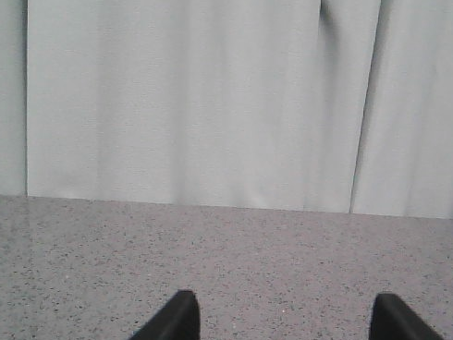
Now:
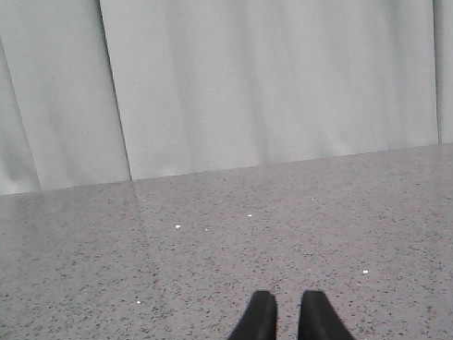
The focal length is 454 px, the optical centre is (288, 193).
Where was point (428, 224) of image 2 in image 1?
[322, 315]
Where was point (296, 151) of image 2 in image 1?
[212, 193]
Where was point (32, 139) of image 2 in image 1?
out of view
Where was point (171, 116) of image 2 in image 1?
[85, 136]
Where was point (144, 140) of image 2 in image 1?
[49, 155]
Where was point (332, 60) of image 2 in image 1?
[265, 114]
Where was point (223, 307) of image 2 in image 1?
out of view
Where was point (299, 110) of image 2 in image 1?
[224, 154]
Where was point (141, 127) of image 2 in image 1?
[49, 141]
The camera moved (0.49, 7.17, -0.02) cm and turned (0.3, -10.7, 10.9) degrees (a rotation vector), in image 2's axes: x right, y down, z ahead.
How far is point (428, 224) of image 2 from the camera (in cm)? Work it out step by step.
Match in image 1: (322, 315)
Lens distortion: small
Without the rotation = (322, 315) rotated by (-0.3, 10.7, -10.9) degrees = (433, 305)
Shift in y = 305 - 224 = 81 px
Pixels from centre = 305 - 193 = 112 px
Depth = (focal length · move down - pixels from centre · move ahead) / shift = (454 · 7.17 - 112 · (-0.02)) / 81 = (3255.18 - (-2.24)) / 81 = 3257.42 / 81 = 40.2 cm
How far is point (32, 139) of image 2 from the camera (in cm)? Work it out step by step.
Match in image 1: out of view, so can't triangulate
Depth ≈ 58.8 cm
